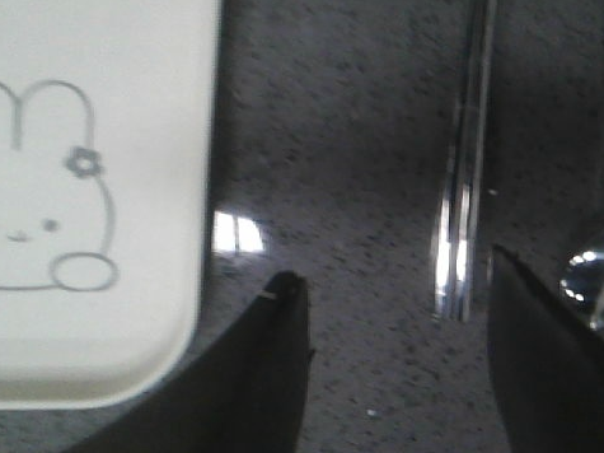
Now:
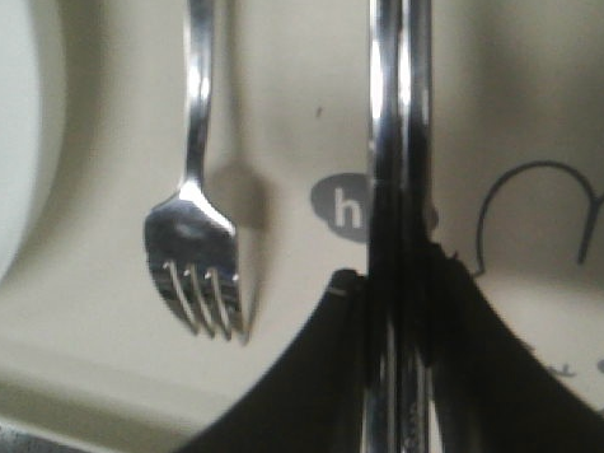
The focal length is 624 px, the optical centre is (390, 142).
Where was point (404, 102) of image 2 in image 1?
out of view
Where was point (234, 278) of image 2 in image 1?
out of view
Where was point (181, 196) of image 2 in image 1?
out of view
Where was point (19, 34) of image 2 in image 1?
out of view
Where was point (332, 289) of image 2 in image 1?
on the gripper
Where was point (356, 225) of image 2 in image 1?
out of view
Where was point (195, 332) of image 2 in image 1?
out of view
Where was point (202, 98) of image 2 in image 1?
out of view
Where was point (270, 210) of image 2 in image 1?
out of view
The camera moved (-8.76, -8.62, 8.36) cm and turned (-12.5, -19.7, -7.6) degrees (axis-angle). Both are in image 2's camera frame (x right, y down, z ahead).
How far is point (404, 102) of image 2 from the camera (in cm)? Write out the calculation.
Match in image 1: out of view, so can't triangulate
Estimated depth ≈ 11.5 cm
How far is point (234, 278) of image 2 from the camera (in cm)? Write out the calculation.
Match in image 1: out of view, so can't triangulate
Estimated depth ≈ 15.1 cm
